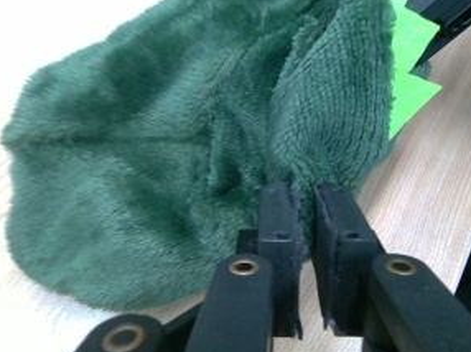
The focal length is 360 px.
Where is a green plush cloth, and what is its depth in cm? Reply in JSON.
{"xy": [163, 158], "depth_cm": 14.2}
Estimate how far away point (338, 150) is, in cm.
10.0
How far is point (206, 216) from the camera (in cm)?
13.3
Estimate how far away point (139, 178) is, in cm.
13.4
